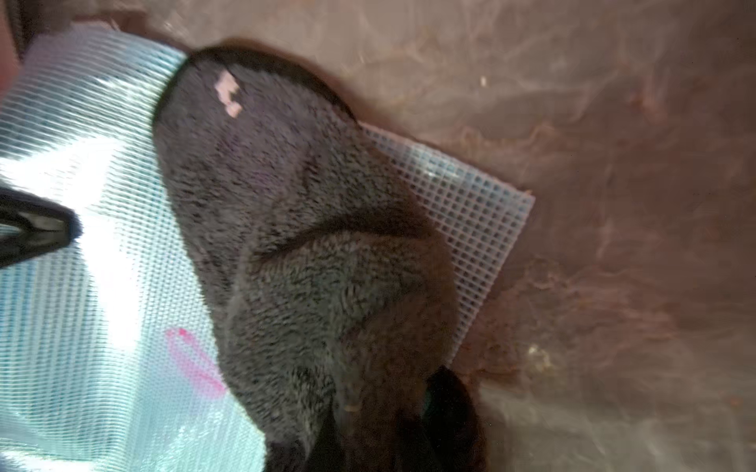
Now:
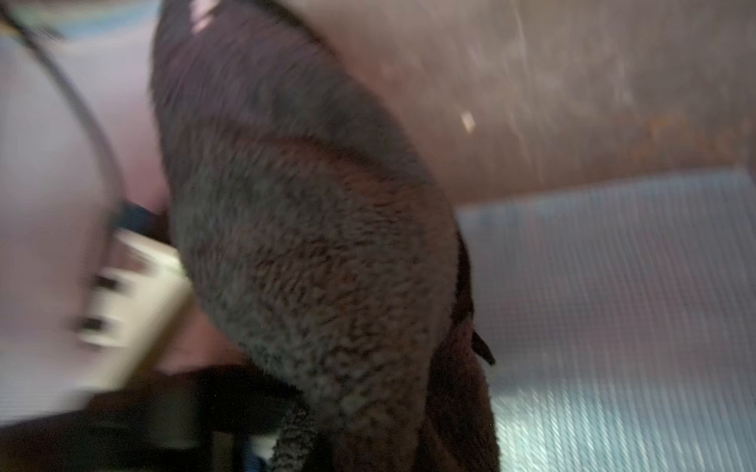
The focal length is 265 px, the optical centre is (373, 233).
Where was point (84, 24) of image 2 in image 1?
out of view
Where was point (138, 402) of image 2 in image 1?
moved
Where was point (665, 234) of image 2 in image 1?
[514, 56]
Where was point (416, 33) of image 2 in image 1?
out of view
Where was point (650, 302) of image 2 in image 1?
[476, 157]
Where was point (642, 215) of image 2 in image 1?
[488, 30]
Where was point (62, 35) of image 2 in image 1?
out of view
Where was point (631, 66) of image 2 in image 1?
out of view
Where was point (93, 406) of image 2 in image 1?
moved
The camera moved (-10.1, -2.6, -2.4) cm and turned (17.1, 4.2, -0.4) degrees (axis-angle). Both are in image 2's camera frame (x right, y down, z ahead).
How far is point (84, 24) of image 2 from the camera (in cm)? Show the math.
Match in image 1: out of view, so can't triangulate
Estimated depth: about 24.7 cm
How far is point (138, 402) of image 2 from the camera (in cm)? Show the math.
Match in image 1: it moved, so can't triangulate
Estimated depth: about 8.0 cm
